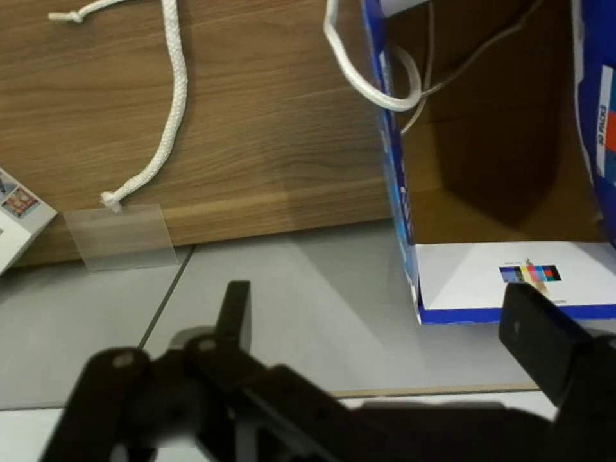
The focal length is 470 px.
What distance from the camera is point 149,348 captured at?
1.571 ft

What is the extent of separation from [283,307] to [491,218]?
23.1cm

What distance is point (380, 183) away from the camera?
0.547 m

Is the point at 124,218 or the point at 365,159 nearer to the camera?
the point at 365,159

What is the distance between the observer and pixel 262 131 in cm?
52.6

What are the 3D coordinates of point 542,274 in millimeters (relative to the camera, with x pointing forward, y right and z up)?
(355, 173, -33)

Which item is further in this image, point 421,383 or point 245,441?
point 421,383

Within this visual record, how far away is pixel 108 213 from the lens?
0.594 m

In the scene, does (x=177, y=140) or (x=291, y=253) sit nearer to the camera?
(x=177, y=140)

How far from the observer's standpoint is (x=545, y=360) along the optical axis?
5.35 inches

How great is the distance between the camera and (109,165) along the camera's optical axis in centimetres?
56.2

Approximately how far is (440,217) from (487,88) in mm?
136

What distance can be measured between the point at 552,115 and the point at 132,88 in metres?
0.441

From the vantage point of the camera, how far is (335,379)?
405mm

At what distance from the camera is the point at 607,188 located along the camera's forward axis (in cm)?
36.0

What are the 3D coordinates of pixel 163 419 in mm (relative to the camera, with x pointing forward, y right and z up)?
(110, -34, -45)

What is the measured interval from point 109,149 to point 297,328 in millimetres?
309
